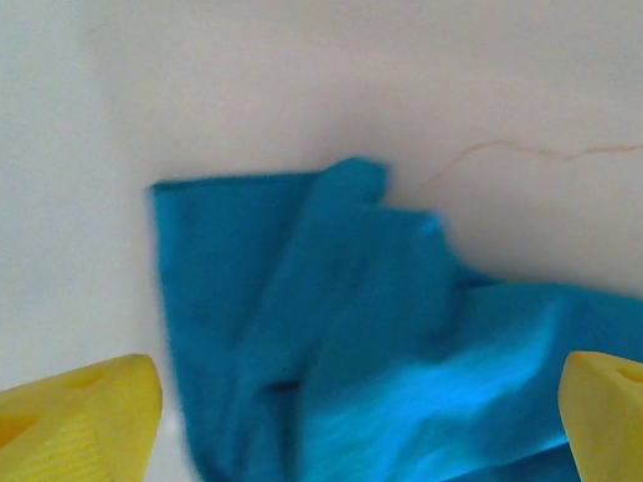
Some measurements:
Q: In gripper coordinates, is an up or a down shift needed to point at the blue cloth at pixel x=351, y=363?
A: down
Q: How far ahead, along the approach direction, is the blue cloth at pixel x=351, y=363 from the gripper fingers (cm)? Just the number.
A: 3.5
